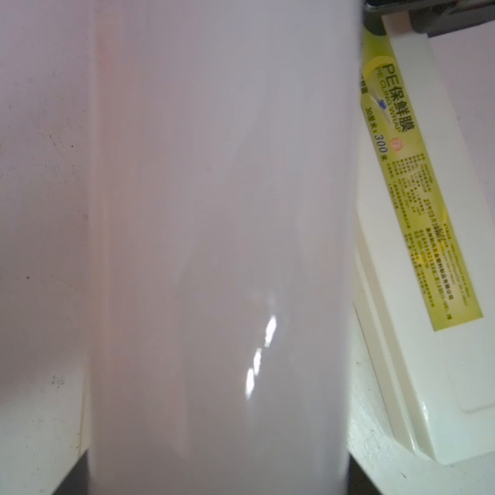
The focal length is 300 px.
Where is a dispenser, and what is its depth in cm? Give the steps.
Pixel: (430, 230)
Opposite edges: (356, 260), (491, 217)
Apparent size = √((491 - 356)² + (260 - 217)²) = 142 px
True size ≈ 8.0 cm
Distance from the camera = focal length · true size / apparent size = 300 · 8.0 / 142 = 16.9 cm
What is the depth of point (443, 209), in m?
0.17
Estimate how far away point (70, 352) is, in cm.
19.4
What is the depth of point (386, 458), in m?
0.19
